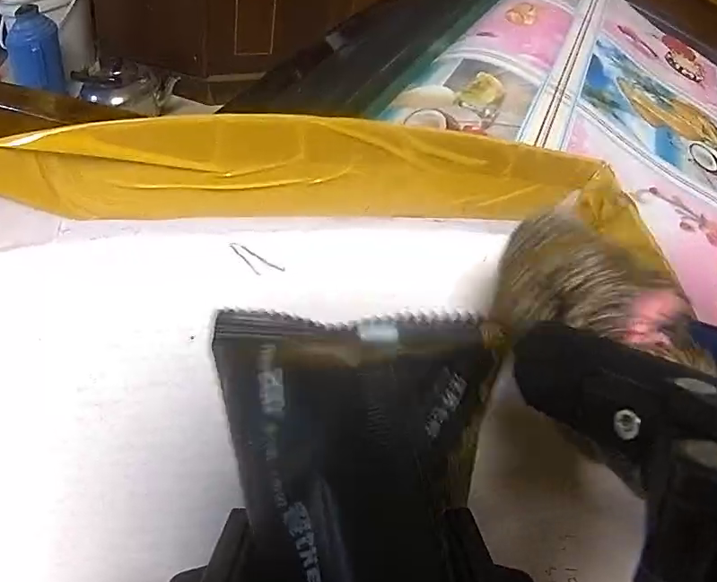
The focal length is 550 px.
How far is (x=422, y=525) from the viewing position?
0.088 m

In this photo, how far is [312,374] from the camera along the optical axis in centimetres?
10.5

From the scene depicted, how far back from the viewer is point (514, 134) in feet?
0.815

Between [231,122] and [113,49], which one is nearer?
[231,122]

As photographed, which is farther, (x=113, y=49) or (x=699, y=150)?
(x=113, y=49)

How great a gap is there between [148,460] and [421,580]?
0.078 m

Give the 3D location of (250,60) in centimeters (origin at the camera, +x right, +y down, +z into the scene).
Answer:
(-29.4, -65.5, 143.5)

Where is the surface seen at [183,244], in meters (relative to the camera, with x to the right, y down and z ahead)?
(-0.054, -0.016, 0.167)

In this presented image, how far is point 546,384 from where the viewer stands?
0.102 meters

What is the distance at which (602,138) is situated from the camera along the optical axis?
275mm

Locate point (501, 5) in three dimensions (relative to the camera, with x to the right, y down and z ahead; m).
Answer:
(0.101, -0.209, 0.352)

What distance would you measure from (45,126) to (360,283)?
0.653 metres

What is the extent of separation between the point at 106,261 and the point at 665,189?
27.4 cm

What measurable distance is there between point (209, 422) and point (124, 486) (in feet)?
0.091

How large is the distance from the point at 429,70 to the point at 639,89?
0.575 feet

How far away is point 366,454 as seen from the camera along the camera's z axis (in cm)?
9.4

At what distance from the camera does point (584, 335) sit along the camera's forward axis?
10.0 centimetres

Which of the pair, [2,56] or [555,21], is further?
[2,56]

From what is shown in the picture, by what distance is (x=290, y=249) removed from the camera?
174mm

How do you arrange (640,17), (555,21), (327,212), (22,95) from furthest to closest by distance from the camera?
(22,95)
(640,17)
(555,21)
(327,212)

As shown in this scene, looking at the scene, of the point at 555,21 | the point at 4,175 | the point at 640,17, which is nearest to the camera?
the point at 4,175

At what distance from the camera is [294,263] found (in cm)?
17.1

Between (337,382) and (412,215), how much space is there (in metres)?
0.098
